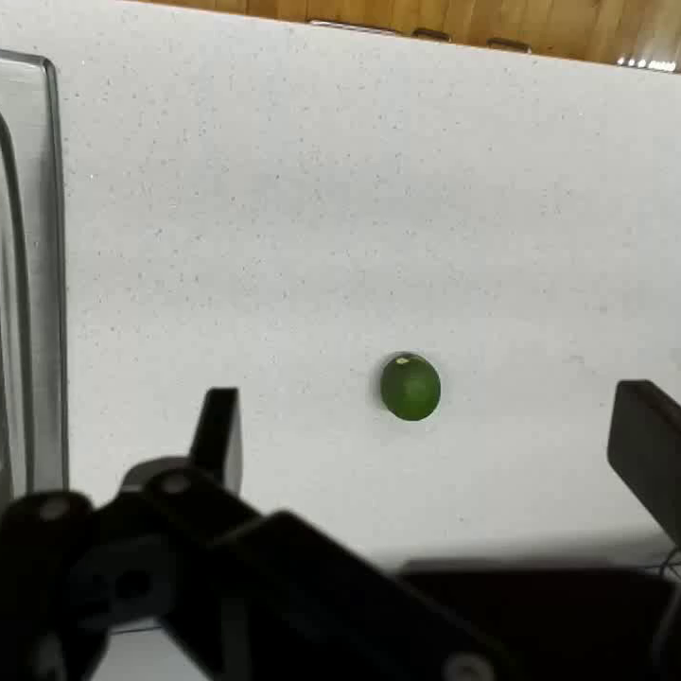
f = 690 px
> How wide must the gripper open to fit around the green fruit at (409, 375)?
0.056 m
